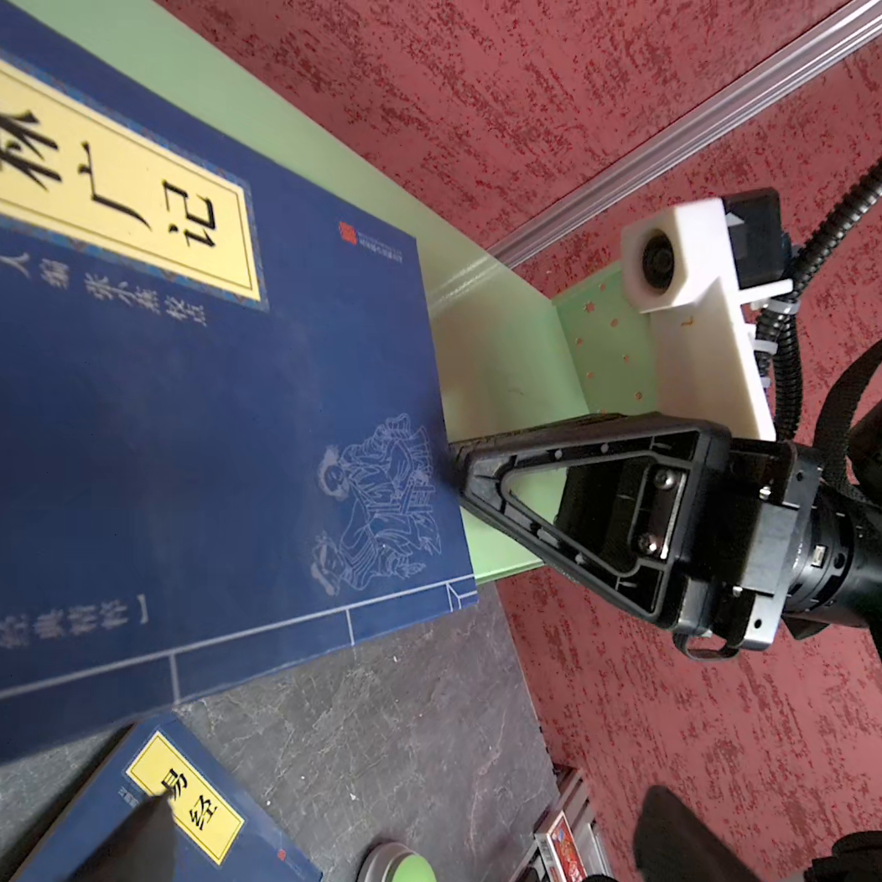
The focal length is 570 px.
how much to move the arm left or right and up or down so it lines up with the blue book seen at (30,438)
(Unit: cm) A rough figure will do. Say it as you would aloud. Left by seven centimetres, then up by five centimetres.
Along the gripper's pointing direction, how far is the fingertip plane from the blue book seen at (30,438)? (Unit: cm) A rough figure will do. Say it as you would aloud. Three centimetres.
